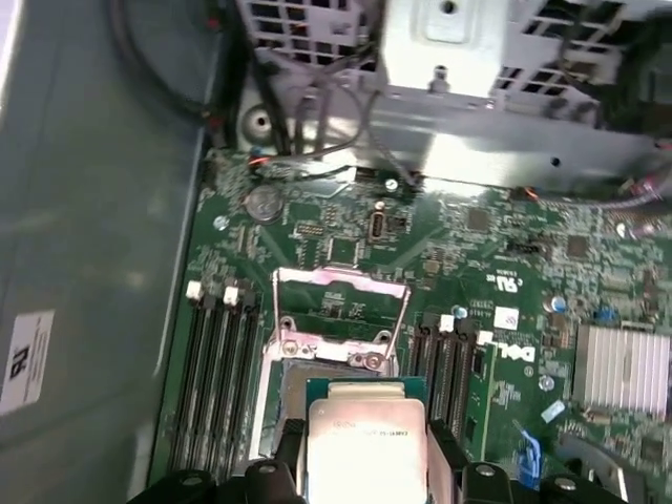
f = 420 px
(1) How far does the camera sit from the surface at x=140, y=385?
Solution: 0.211 m
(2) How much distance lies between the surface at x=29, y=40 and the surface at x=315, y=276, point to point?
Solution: 0.159 m
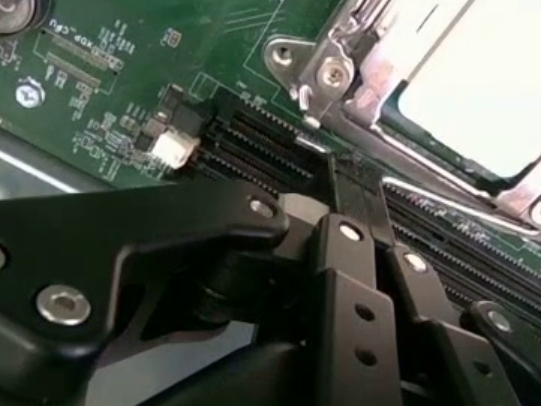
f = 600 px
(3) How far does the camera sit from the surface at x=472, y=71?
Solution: 0.136 m
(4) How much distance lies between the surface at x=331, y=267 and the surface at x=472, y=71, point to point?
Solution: 0.064 m
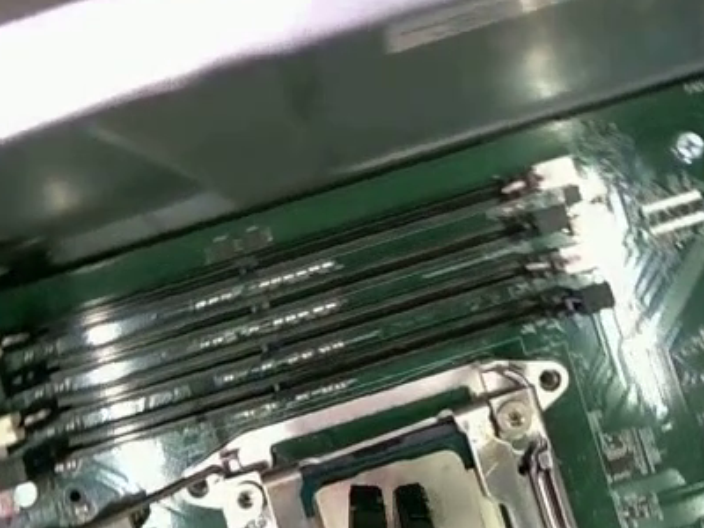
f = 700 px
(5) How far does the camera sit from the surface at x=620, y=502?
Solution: 0.180 m
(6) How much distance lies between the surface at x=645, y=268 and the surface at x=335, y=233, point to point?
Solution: 0.080 m
